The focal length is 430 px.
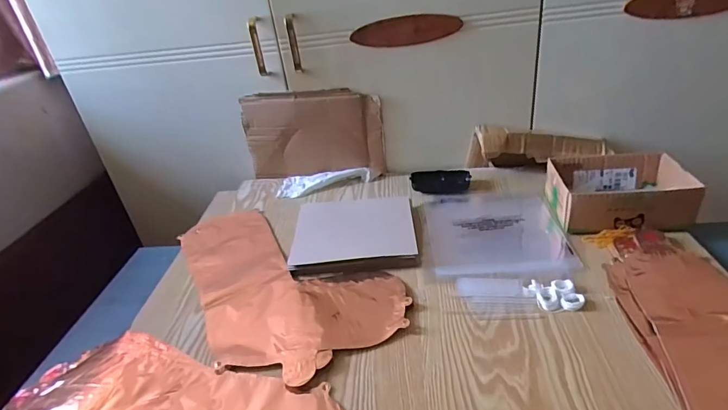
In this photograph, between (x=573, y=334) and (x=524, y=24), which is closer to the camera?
(x=573, y=334)

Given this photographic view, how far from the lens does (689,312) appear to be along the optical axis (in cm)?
50.8

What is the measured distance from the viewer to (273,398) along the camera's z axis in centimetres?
47.9

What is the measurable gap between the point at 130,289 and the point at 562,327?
2.173 feet

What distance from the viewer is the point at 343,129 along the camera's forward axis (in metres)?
0.877

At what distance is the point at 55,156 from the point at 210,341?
0.872 meters

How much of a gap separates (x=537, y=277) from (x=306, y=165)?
52.6cm

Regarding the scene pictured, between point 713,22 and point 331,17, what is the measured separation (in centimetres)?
67.8

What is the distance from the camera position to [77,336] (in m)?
0.647

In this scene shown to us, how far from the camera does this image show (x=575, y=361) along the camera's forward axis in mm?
481

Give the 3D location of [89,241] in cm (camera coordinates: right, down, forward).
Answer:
(-63.4, 8.5, 100.2)

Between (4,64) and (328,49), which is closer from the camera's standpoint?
(328,49)

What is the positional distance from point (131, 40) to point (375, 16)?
2.265ft

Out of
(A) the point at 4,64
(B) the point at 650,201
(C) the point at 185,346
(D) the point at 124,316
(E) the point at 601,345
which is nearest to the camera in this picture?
(E) the point at 601,345

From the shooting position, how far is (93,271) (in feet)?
3.276

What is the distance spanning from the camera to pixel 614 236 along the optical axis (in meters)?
0.639

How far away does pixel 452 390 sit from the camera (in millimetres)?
467

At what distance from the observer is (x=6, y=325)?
0.812 m

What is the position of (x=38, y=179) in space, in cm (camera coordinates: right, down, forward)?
(-81.2, -6.3, 108.2)

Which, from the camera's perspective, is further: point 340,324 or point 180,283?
point 180,283

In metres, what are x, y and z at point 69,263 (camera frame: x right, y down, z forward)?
(-0.647, 0.129, 0.955)

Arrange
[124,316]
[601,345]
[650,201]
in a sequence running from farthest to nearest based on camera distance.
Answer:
[124,316] → [650,201] → [601,345]

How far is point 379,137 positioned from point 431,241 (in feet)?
0.933
